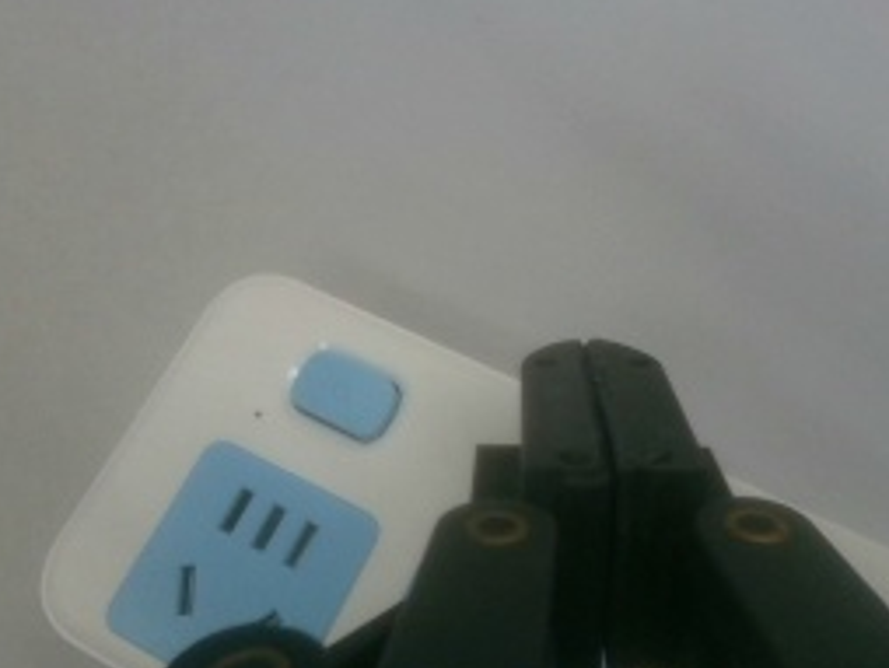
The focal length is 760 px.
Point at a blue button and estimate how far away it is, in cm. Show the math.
Pixel: (348, 393)
Endpoints: (298, 369), (392, 416)
Size in pixels = √((392 - 298)² + (416 - 369)²) = 105 px
Physical size ≈ 1.9 cm
Distance from the camera = focal length · physical size / size in pixels = 760 · 1.9 / 105 = 13.8 cm
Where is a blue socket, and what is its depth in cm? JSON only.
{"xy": [239, 550], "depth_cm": 12.3}
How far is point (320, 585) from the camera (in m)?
0.12
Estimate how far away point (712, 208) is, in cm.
17.5
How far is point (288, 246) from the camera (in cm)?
17.4
